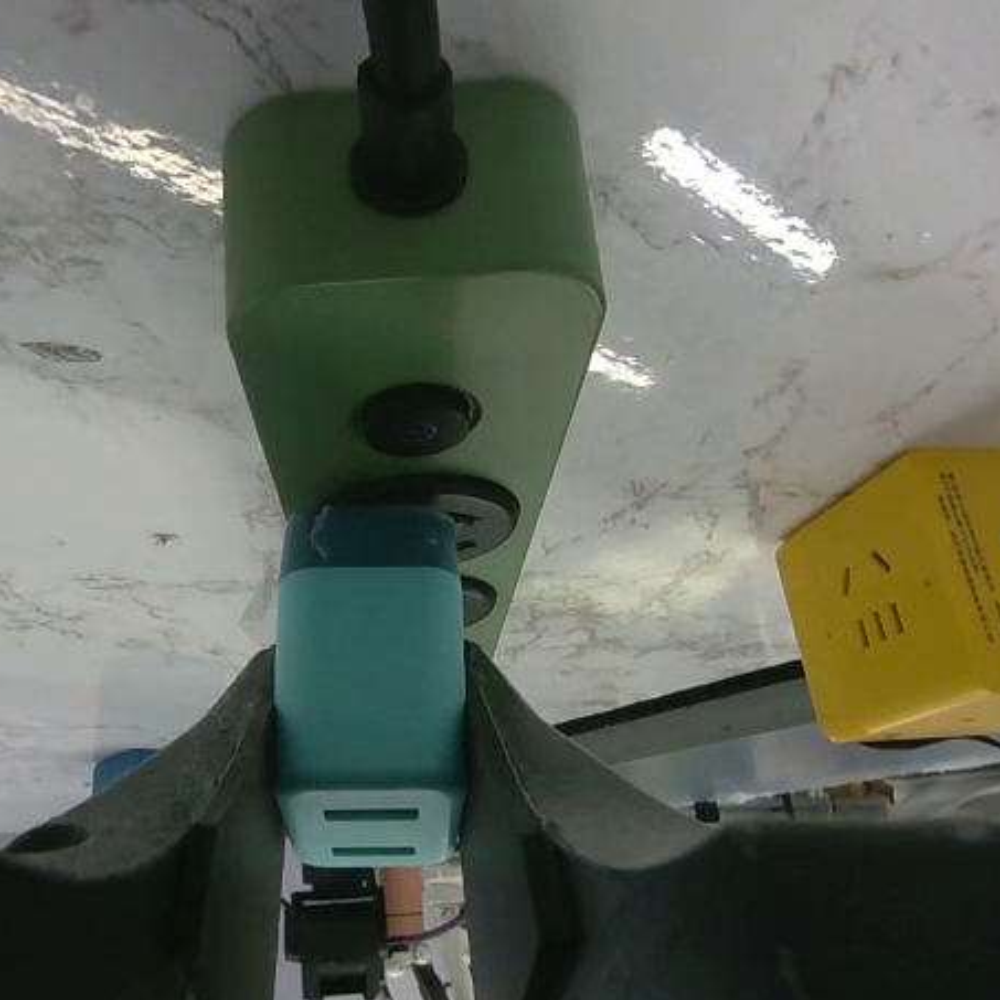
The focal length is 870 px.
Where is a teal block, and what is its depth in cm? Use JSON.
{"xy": [369, 696], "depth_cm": 11.9}
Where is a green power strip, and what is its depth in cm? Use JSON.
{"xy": [413, 288], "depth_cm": 9.4}
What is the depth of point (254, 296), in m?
0.094
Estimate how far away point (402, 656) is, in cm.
12.1
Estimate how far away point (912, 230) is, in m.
0.134
